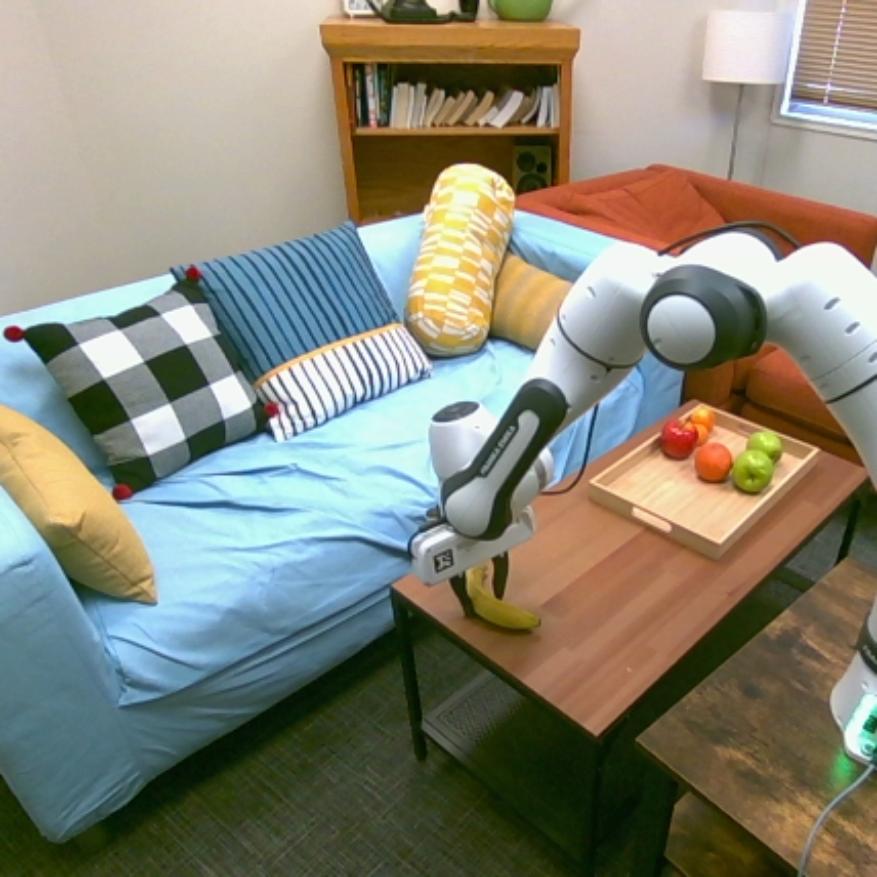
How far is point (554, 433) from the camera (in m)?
0.947
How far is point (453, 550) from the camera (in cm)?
119.1
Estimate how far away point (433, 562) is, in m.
1.174
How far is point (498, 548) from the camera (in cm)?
123.8
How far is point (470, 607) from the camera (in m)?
1.261
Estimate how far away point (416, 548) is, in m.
1.164
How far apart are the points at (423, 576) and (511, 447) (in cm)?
30.6
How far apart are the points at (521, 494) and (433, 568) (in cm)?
22.1
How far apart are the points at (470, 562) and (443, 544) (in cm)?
6.3
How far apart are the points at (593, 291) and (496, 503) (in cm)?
28.5
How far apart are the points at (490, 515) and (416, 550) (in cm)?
20.1
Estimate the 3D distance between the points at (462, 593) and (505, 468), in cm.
32.7
